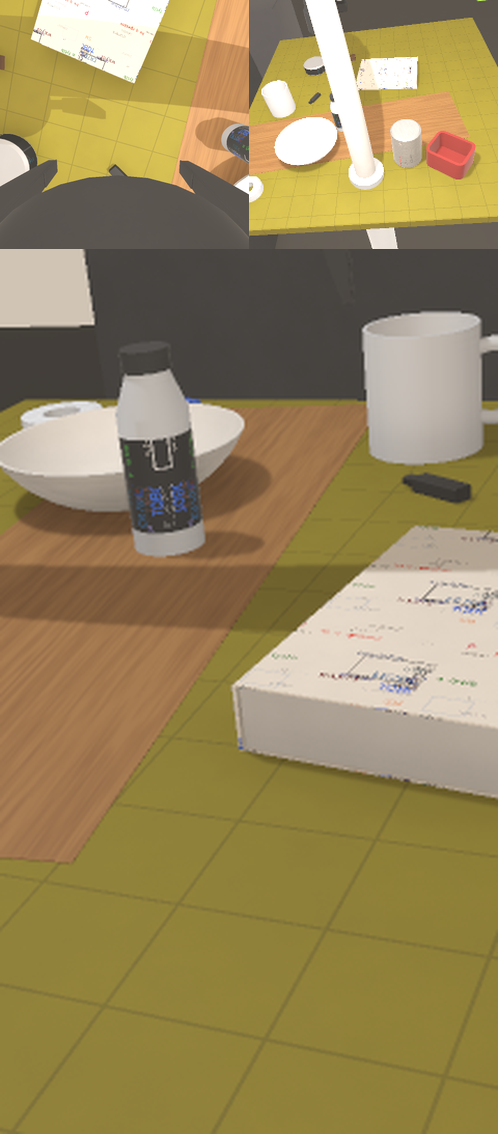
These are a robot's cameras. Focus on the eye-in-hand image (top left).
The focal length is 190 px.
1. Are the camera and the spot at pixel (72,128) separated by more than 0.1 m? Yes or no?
Yes.
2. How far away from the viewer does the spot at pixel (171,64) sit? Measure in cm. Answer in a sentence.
The spot at pixel (171,64) is at a depth of 26.8 cm.
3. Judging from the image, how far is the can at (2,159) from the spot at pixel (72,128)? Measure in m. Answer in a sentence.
Between the can at (2,159) and the spot at pixel (72,128), the distance is 0.105 m.
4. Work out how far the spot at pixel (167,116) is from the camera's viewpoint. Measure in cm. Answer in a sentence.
The camera is separated from the spot at pixel (167,116) by 28.4 cm.
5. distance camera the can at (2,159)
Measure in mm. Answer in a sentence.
Seen from the camera, the can at (2,159) lies at a depth of 258 mm.
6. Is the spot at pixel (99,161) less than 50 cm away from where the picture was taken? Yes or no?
Yes.
